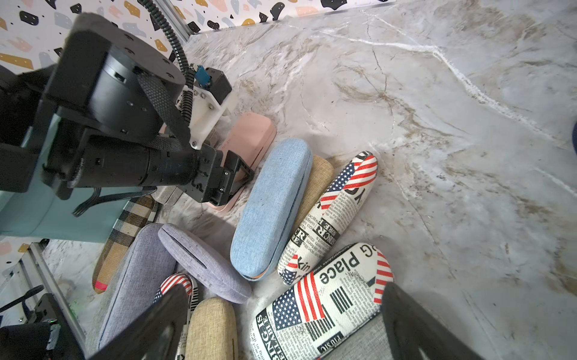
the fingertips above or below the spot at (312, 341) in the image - above
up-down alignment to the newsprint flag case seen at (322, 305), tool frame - down 100 millimeters
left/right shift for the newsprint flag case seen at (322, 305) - right 36 millimeters
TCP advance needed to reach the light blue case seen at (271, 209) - 117 millimeters
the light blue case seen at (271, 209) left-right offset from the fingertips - left 15 millimeters
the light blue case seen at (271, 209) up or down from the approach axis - down
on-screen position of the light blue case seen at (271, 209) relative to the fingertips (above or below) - above
